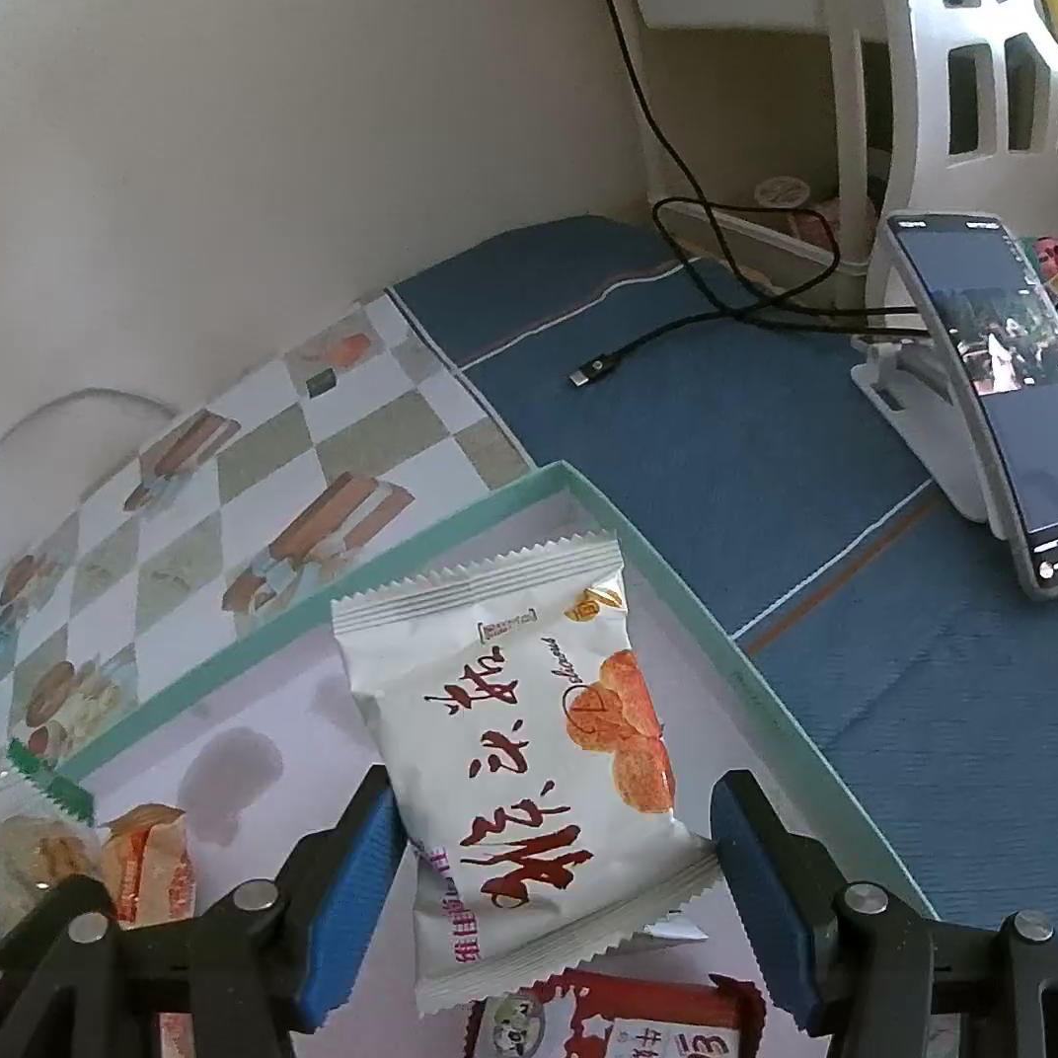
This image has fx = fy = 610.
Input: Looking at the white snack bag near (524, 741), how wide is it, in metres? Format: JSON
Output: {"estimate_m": 0.051}
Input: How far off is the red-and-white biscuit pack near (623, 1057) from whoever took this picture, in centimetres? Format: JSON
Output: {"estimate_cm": 11.5}
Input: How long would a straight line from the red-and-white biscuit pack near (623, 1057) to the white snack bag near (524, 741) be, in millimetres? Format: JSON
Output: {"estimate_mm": 85}
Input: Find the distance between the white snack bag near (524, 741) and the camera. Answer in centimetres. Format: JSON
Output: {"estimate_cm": 10.9}
